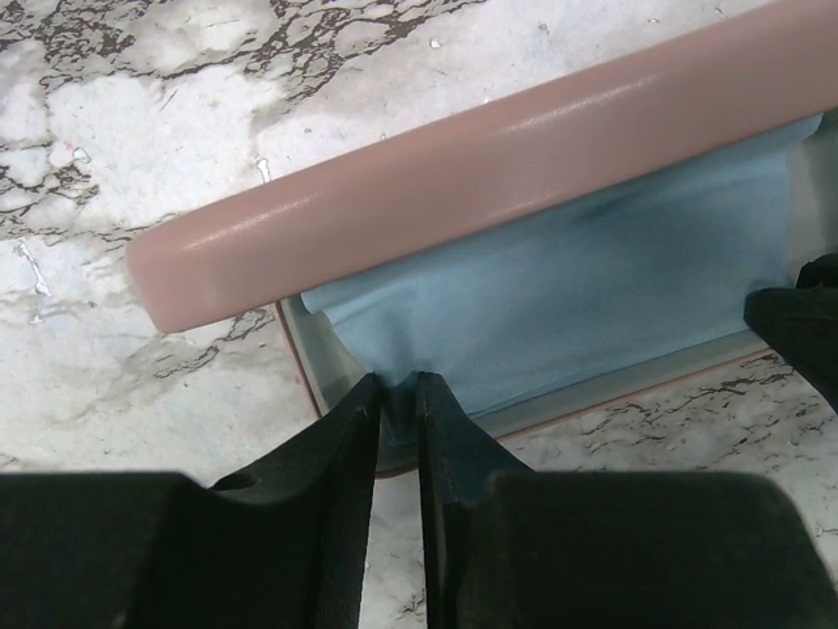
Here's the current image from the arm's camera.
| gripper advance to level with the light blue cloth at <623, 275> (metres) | 0.020 |
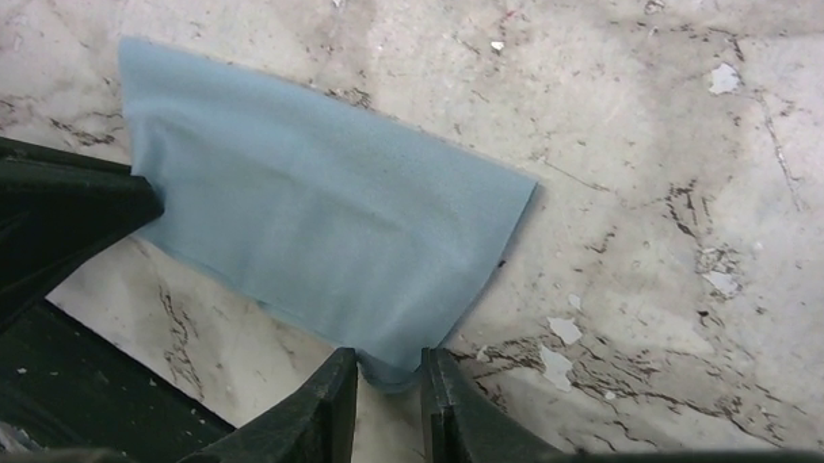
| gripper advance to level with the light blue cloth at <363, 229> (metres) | 0.031 |
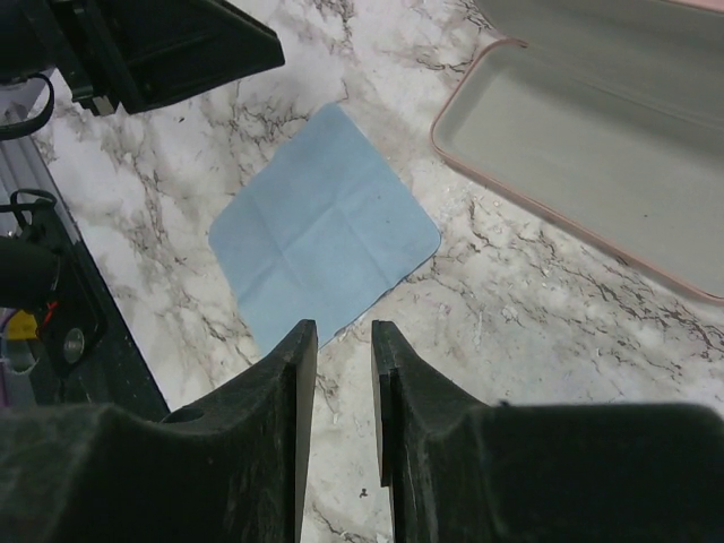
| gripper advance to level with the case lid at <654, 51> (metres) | 0.087 |
